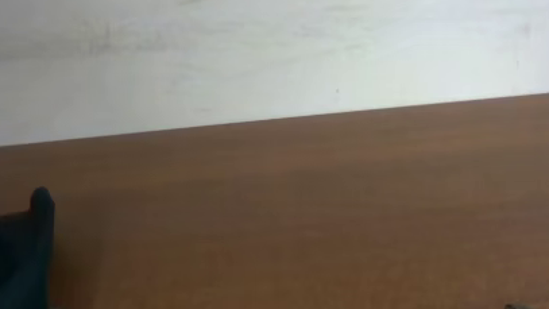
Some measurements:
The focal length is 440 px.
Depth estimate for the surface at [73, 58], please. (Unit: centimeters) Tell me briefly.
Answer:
Measured from the camera, the surface at [73, 58] is 57.2cm away.
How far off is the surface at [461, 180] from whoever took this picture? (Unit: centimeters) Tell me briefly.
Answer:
The surface at [461, 180] is at a depth of 45.4cm.
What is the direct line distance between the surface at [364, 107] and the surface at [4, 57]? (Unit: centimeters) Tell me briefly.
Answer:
Straight-line distance, the surface at [364, 107] to the surface at [4, 57]: 47.8cm.
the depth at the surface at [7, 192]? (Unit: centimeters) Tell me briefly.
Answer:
From where the picture was taken, the surface at [7, 192] is about 50.0cm away.
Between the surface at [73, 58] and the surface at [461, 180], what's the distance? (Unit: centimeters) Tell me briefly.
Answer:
Measured point to point, the surface at [73, 58] and the surface at [461, 180] are 49.2cm apart.
